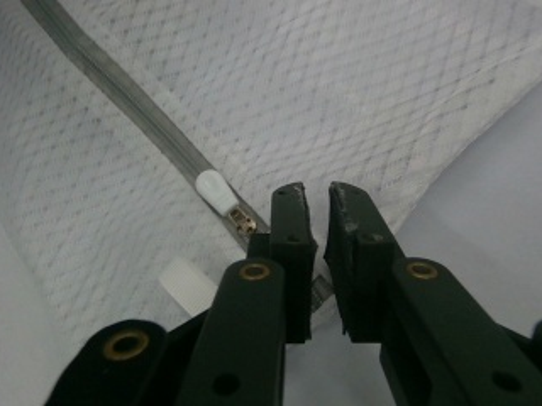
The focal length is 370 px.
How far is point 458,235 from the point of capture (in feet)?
0.383

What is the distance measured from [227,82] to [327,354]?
4.40 inches

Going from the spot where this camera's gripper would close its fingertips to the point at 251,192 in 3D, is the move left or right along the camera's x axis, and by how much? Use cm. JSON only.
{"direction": "left", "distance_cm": 2.4}

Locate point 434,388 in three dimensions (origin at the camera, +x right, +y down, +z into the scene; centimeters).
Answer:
(2.3, 2.7, 5.1)

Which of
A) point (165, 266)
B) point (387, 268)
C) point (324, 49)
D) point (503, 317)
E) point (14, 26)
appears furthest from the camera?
point (14, 26)

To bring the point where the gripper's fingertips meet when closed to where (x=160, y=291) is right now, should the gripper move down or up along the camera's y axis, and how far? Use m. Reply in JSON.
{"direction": "down", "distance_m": 0.021}

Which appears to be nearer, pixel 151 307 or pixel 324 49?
pixel 151 307

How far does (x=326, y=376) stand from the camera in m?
0.109

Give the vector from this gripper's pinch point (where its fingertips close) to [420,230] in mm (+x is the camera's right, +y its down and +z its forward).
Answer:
(33, 3, 7)

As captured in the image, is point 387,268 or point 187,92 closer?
point 387,268

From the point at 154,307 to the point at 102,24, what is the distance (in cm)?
12.7

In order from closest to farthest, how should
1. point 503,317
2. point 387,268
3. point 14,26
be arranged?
1. point 387,268
2. point 503,317
3. point 14,26

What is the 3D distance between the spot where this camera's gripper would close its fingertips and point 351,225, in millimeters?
36

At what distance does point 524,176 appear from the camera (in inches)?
4.70

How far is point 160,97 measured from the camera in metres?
0.158

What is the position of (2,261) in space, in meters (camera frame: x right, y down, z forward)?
(-0.109, 0.024, 0.157)

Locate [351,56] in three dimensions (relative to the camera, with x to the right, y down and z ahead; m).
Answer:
(0.032, -0.058, 0.144)

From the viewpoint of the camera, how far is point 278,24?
0.152 meters

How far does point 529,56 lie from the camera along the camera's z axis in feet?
0.410

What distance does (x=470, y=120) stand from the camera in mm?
123

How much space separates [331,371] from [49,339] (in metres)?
0.101

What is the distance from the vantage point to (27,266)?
152 mm

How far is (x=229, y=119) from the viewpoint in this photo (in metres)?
0.152

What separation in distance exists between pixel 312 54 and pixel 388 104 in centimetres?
3.7

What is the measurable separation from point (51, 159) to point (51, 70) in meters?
0.041

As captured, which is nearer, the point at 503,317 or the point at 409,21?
the point at 503,317
